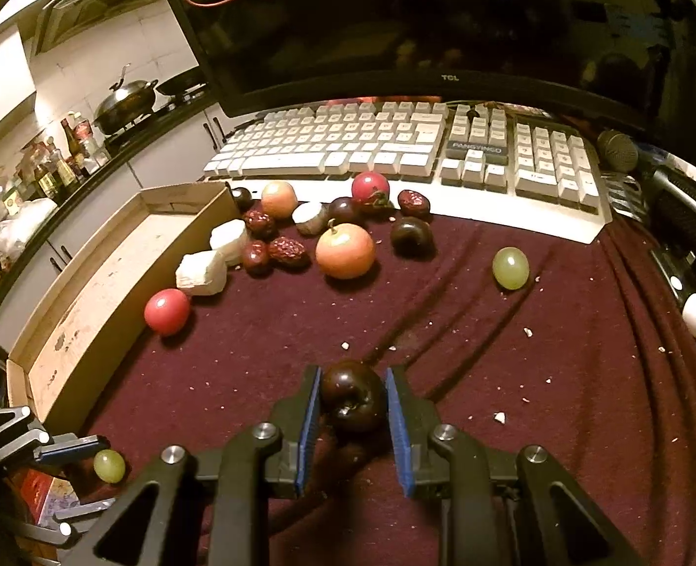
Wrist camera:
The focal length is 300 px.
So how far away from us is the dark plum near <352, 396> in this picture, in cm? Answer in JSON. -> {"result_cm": 10.5}
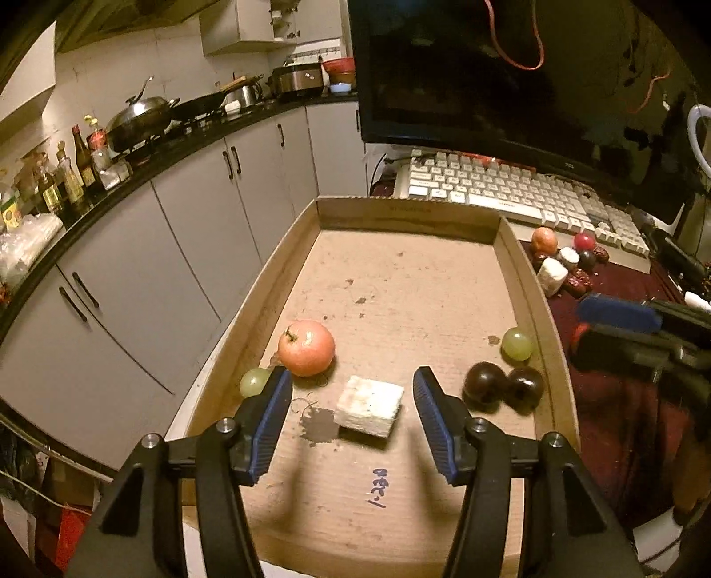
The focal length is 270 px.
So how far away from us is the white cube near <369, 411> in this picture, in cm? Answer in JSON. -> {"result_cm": 12.8}
